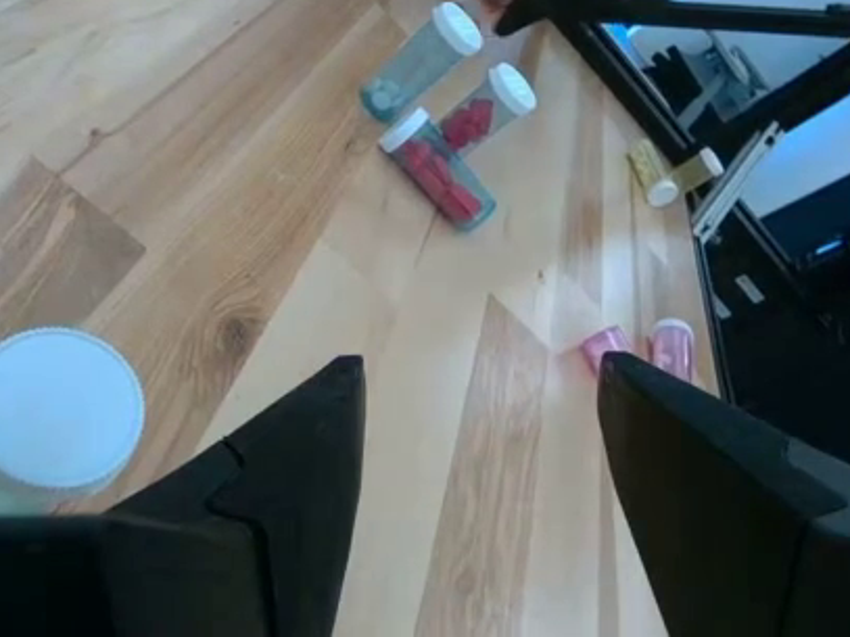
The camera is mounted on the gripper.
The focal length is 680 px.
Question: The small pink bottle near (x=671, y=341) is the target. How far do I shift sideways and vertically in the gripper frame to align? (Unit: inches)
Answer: Right: 5.9 inches; down: 5.3 inches.

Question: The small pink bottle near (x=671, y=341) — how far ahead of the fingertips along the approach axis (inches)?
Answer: 11.6 inches.

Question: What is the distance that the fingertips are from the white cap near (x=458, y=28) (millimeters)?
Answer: 235 millimeters.

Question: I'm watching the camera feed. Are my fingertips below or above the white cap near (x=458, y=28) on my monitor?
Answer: Below.

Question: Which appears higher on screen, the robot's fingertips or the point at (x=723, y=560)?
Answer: The robot's fingertips.

